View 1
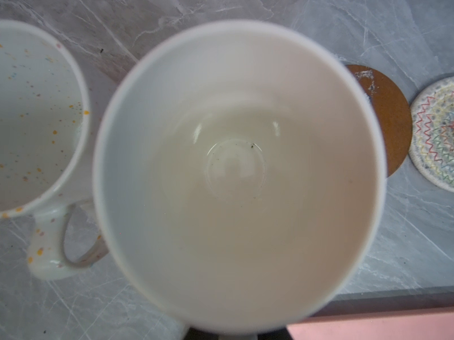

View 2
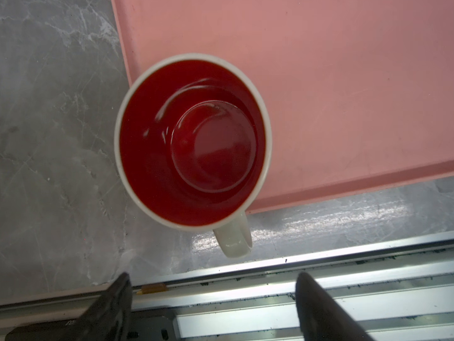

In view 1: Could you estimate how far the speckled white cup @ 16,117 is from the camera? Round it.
Roughly 0.14 m.
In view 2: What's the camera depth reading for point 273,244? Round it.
About 0.19 m from the camera.
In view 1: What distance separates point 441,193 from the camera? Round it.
About 0.17 m.
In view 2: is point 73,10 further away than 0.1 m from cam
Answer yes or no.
Yes.
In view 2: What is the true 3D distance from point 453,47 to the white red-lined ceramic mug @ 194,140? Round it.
roughly 0.20 m
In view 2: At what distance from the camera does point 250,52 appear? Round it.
0.18 m, roughly.
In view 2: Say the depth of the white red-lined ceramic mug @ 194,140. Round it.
It's roughly 0.18 m from the lens.
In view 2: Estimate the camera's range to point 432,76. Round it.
I'd estimate 0.17 m.
